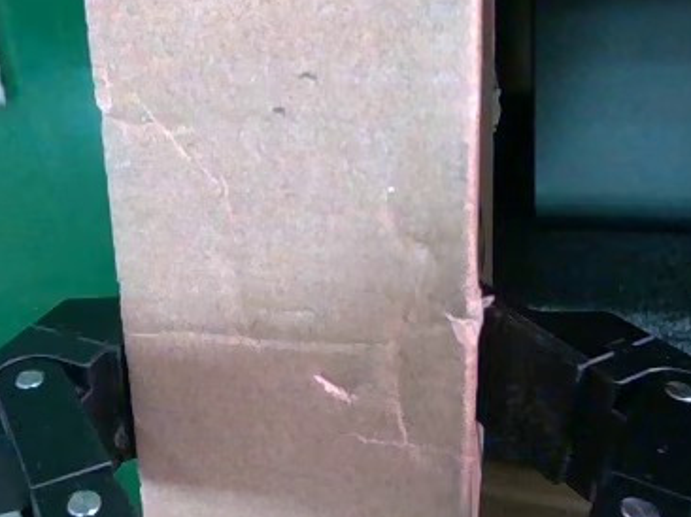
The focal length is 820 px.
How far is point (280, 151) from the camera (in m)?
0.12
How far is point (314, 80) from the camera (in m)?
0.12
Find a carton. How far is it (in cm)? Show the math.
Location: (291, 63)
Edge pixels: (110, 203), (480, 203)
Apparent size = 480 − 110 = 370 px
Physical size ≈ 5.6 cm
Distance = focal length × physical size ÷ apparent size = 820 × 5.6 ÷ 370 = 12.4 cm
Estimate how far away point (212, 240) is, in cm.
12.7
